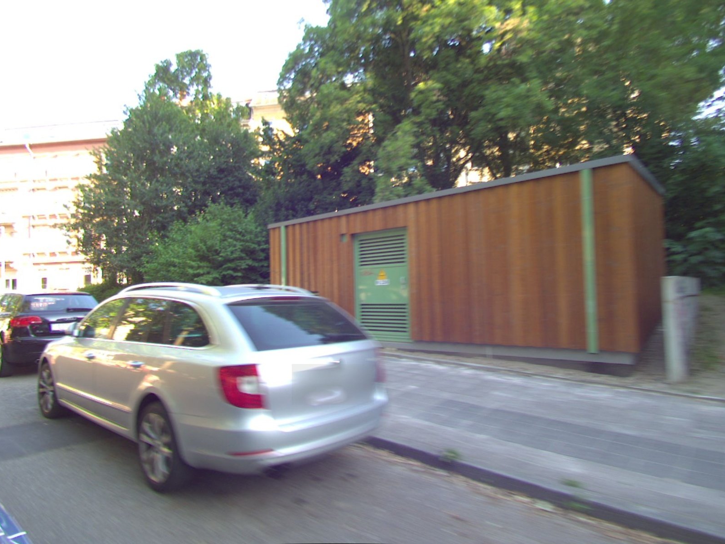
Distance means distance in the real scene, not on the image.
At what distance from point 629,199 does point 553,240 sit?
3.72ft

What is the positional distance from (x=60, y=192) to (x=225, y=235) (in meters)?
36.5

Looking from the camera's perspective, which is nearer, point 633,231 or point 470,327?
point 633,231

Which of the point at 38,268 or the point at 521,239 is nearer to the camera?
the point at 521,239

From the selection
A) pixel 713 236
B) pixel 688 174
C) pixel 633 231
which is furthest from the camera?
pixel 688 174

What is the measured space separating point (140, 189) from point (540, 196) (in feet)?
47.2

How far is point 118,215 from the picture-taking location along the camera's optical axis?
695 inches

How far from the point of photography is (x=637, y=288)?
6450mm

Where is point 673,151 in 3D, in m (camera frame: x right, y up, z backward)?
(8.60, 3.25, -13.00)

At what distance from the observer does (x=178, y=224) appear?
60.4 ft

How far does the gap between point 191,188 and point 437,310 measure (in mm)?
12841

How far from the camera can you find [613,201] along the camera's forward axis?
6.68 metres

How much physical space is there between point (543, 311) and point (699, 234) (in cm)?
537

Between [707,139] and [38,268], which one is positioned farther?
[38,268]

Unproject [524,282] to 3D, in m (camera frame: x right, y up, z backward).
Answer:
(2.61, -0.16, -7.45)

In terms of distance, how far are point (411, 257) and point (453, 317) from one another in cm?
141

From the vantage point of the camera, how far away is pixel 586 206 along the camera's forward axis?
6.88 m

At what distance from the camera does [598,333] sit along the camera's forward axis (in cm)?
670

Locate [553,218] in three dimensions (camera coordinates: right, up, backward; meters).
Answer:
(2.96, 0.80, -7.19)

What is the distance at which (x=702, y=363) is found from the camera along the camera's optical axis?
251 inches

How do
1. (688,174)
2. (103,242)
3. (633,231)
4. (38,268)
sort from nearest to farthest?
(633,231)
(688,174)
(103,242)
(38,268)

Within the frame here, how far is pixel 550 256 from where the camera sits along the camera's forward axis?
7.22 m

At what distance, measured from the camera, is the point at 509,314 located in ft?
24.9
